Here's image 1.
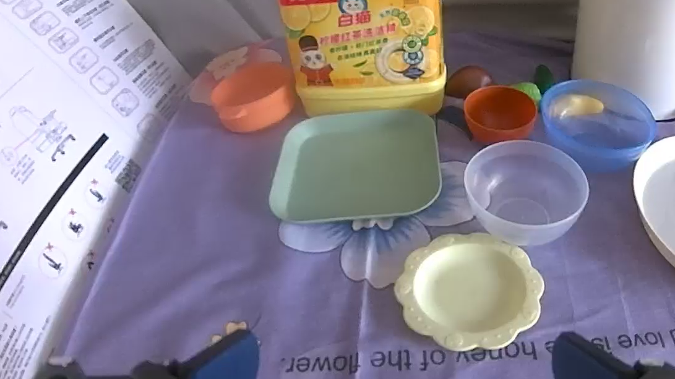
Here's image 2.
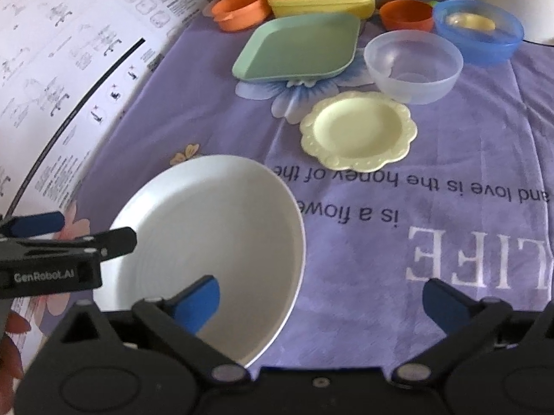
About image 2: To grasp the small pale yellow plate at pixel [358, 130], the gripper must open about 10.2 centimeters.
